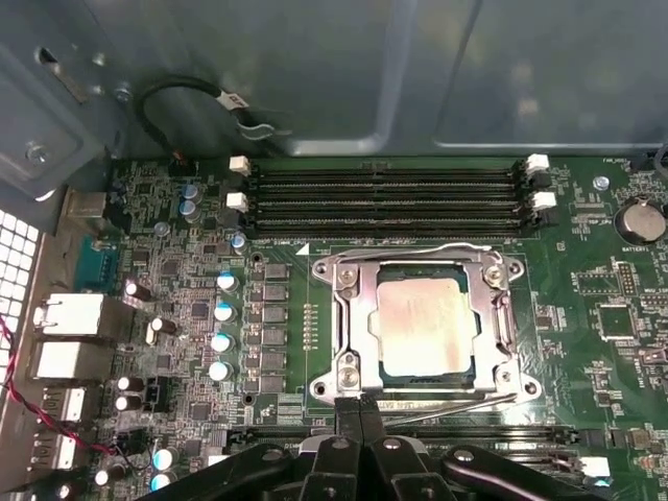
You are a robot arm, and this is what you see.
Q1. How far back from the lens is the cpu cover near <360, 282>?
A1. Roughly 19.4 centimetres from the viewpoint.

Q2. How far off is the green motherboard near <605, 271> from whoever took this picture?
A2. Close to 20.1 centimetres.

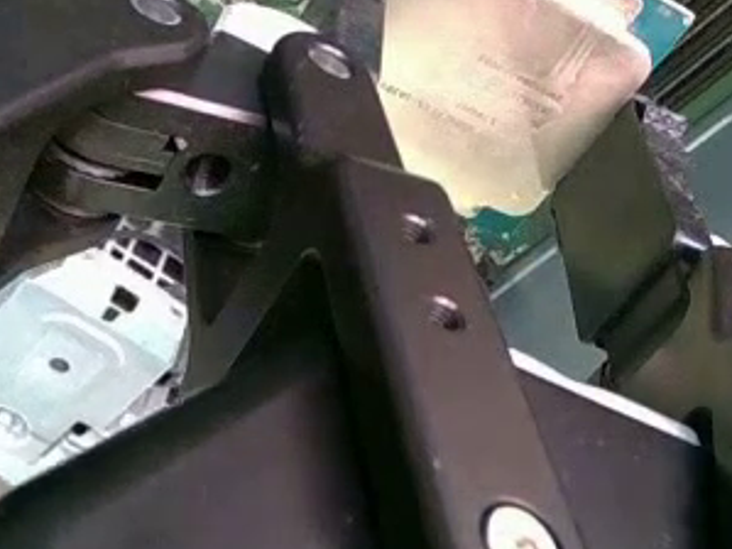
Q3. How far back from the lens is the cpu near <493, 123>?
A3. Roughly 15.1 centimetres from the viewpoint.

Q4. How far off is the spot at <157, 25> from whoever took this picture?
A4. Close to 10.0 centimetres.

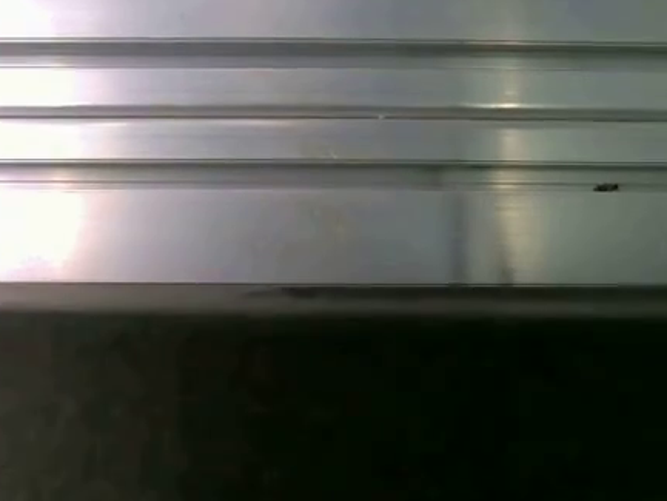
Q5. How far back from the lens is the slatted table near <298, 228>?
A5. Roughly 20.5 centimetres from the viewpoint.

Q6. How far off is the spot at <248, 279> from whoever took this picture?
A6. Close to 20.4 centimetres.

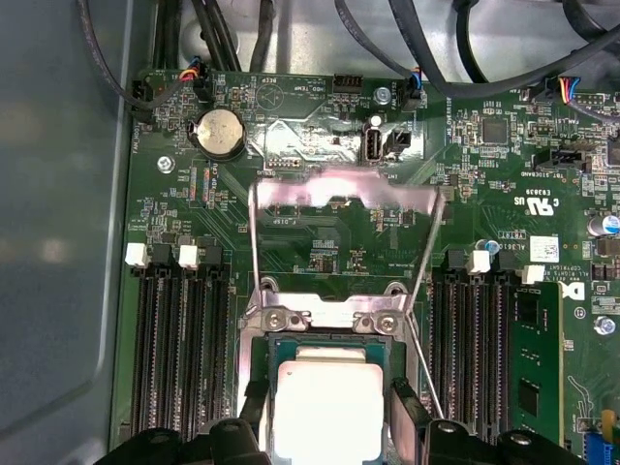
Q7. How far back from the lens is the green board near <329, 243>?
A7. Roughly 16.7 centimetres from the viewpoint.

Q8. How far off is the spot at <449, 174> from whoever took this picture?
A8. Close to 17.1 centimetres.

